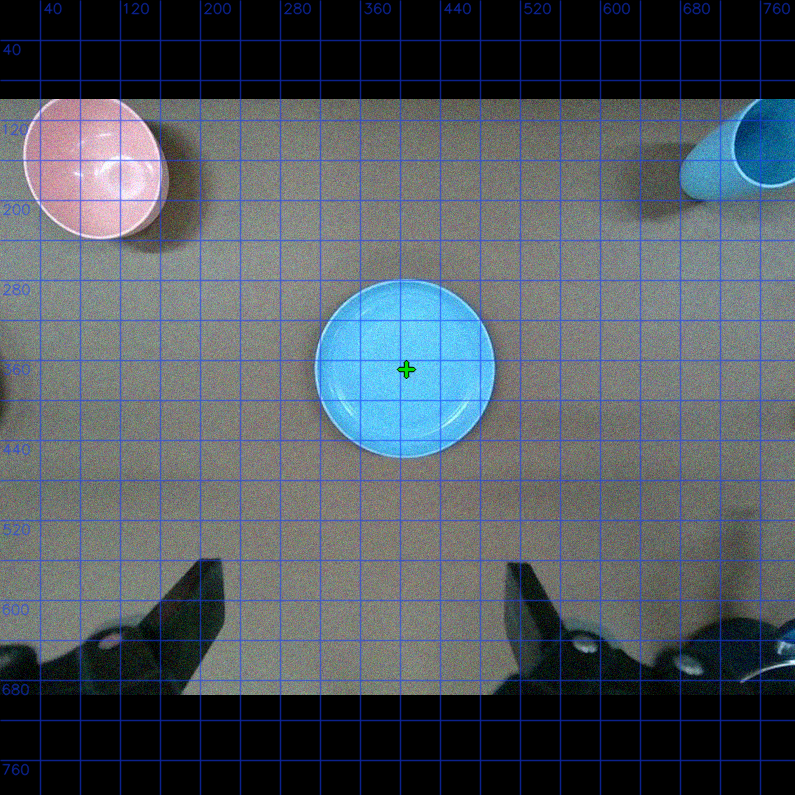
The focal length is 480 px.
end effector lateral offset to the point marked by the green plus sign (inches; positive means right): +0.8
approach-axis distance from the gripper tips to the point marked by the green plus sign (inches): 15.5
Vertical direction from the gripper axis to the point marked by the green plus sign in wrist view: up
